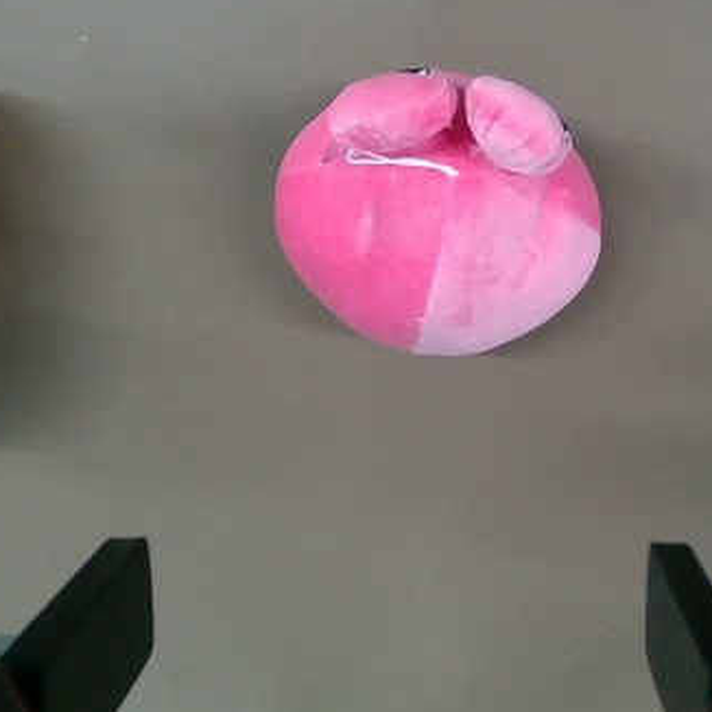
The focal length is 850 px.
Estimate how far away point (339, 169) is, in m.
0.434
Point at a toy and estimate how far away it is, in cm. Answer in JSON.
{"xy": [437, 204], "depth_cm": 42.4}
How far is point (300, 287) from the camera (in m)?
0.574
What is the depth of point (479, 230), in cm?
43.0
